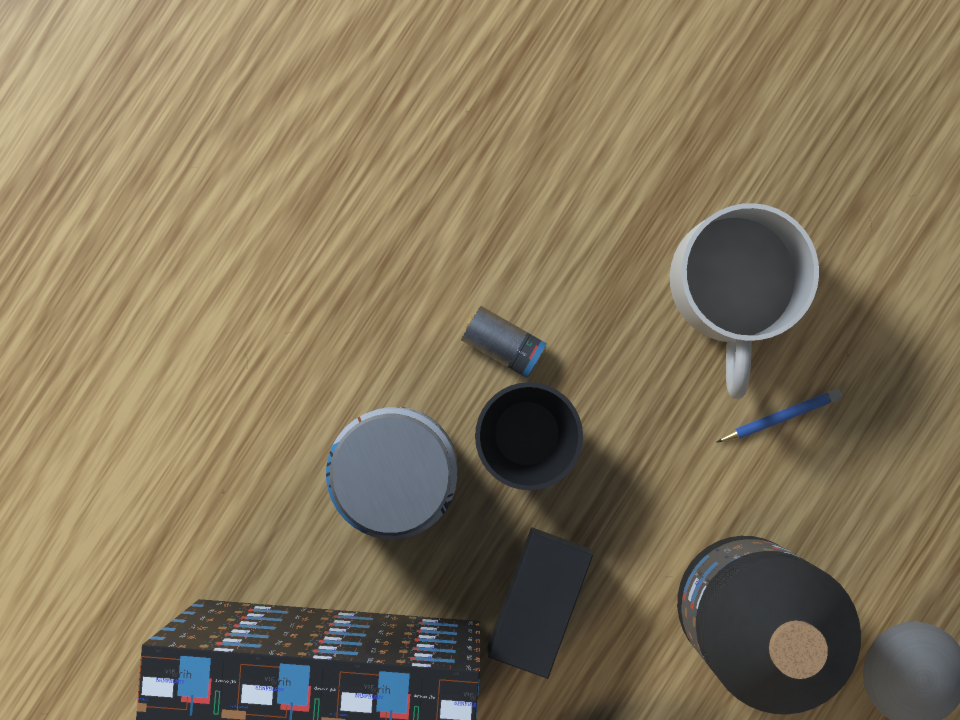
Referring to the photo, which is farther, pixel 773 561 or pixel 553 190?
pixel 553 190

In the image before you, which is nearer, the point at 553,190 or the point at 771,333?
the point at 771,333

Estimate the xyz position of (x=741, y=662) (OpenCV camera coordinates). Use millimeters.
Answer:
(146, 169, 1533)

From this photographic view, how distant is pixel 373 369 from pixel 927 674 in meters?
0.41

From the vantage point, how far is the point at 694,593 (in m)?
1.68

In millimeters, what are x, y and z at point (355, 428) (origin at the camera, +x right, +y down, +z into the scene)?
(-77, 42, 1694)

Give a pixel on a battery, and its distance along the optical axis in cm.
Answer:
(503,341), 176.9 cm

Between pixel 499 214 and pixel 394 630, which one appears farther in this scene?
pixel 499 214

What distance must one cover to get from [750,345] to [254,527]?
34.8 cm

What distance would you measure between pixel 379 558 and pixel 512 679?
117 mm

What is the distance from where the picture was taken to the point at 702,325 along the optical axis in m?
1.72

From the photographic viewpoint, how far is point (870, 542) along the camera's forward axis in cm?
179.4

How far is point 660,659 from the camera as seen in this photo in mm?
1794

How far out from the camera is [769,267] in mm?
1791

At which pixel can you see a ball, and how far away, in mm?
[913,672], 1728 mm

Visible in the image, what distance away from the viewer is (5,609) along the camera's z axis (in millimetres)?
1794

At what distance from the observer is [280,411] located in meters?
1.79

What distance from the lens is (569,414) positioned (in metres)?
1.73

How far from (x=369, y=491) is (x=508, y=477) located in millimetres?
93
